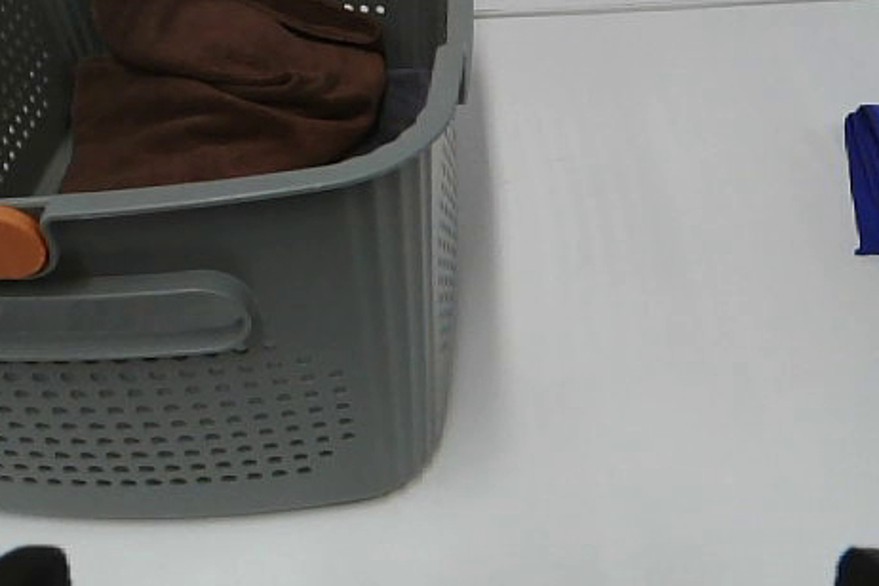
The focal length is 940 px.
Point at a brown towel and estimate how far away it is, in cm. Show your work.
Pixel: (221, 73)
Opposite edges: (74, 76), (381, 48)
Apparent span = sqrt((381 - 74)^2 + (76 - 48)^2) = 308 px
Physical span: about 18.3 cm
Distance from the camera = focal length * physical span / apparent span = 940 * 18.3 / 308 = 55.9 cm
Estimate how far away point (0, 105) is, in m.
0.504
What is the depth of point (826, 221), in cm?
51.6
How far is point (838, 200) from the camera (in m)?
0.526
